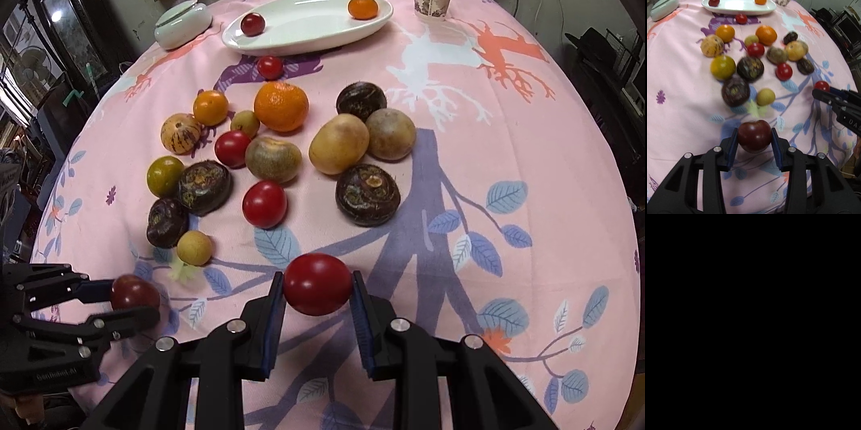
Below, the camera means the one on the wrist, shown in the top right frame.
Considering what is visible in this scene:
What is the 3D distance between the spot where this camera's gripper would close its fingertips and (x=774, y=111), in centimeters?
5.0

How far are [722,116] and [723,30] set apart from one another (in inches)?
6.12

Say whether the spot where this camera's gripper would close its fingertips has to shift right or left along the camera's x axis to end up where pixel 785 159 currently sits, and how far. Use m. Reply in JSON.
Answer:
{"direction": "right", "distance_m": 0.024}

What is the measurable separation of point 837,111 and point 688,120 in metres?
0.21

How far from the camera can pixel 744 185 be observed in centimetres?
12.4

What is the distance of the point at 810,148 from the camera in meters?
0.16

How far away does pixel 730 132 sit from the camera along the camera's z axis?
0.452 ft

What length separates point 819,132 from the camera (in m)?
0.18

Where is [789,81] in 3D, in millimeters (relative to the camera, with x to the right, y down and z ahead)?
(68, -49, 183)

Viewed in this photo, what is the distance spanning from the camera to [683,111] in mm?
128

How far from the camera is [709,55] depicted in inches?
5.65

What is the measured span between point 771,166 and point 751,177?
1.44 inches

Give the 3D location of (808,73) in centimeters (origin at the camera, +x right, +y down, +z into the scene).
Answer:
(11.8, -7.1, 18.6)

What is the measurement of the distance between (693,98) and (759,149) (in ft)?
0.40

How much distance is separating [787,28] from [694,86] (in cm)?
30.1

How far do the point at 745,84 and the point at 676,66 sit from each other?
0.14m

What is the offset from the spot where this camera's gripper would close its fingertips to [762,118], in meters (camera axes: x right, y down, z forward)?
(0.012, -0.015, 0.022)

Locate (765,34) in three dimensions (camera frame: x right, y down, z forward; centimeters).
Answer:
(2.2, -13.9, 15.8)

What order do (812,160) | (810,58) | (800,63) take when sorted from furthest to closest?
1. (810,58)
2. (800,63)
3. (812,160)

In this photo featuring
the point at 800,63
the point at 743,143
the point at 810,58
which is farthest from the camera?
the point at 810,58

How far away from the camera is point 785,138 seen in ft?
0.50

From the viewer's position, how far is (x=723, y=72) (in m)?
0.13

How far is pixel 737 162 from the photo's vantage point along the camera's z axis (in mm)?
130

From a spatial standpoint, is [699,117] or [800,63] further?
[800,63]

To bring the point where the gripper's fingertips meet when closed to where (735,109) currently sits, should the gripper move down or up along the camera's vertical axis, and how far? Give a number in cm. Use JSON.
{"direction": "up", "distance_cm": 2.9}

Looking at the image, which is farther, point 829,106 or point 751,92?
point 829,106
